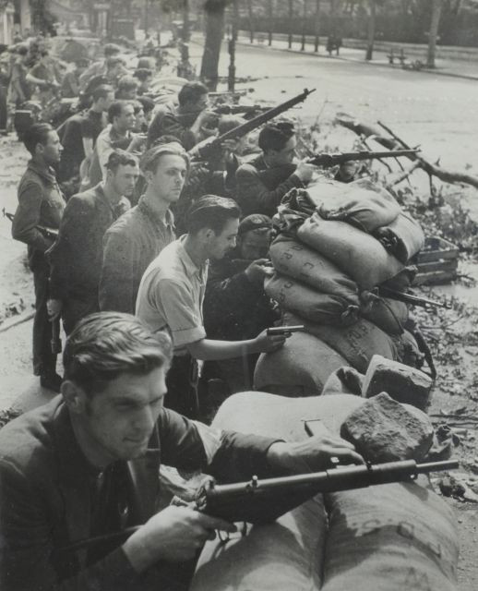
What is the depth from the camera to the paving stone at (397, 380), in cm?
335.5
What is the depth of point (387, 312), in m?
4.695
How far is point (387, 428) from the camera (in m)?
2.750
